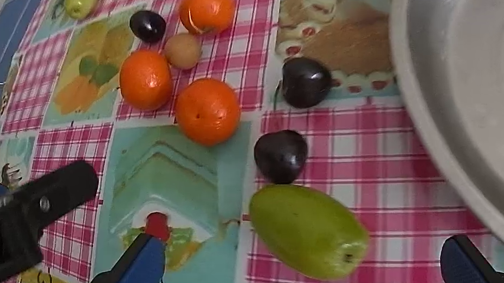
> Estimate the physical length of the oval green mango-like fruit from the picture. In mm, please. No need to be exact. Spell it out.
fifty-five millimetres
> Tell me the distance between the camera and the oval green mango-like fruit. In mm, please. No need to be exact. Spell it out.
one hundred thirty-two millimetres
